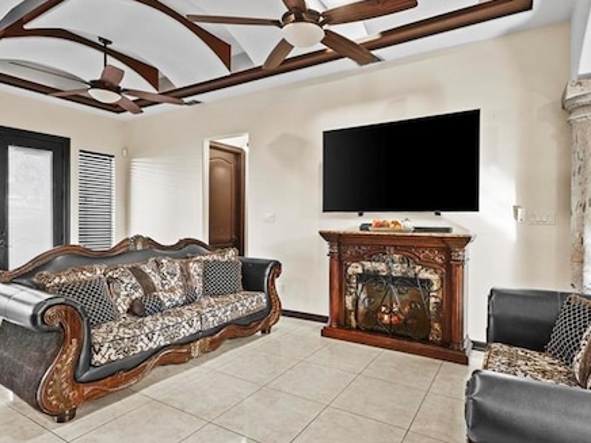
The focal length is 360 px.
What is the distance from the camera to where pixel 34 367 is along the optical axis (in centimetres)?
235

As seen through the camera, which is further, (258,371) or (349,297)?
(349,297)

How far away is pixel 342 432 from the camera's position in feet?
7.04

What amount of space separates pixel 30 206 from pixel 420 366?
5.61 m

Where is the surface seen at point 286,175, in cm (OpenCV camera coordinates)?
(-9, -60, 470)

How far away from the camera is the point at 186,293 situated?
3514mm

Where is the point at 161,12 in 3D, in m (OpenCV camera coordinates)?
(-1.19, -1.89, 3.36)

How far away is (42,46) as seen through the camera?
4.04m

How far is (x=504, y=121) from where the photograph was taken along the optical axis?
10.6 feet

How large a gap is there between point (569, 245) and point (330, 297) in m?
2.28

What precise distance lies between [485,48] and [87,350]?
408 centimetres

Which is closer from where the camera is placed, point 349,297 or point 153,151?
point 349,297

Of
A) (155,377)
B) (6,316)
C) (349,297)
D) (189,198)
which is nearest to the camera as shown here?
(6,316)

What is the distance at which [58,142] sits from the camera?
18.7 feet

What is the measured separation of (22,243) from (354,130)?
4.89 meters

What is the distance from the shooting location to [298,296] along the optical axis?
4627mm

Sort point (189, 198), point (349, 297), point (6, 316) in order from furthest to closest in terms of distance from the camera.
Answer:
point (189, 198) → point (349, 297) → point (6, 316)

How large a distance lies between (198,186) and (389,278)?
337 centimetres

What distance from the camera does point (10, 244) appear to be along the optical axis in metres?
5.29

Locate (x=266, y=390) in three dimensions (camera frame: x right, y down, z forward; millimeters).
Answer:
(-199, 1224, 2694)

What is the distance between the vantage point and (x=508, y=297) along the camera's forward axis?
91.4 inches

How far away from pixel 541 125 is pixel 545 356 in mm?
2106

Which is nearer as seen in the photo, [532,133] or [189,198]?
[532,133]
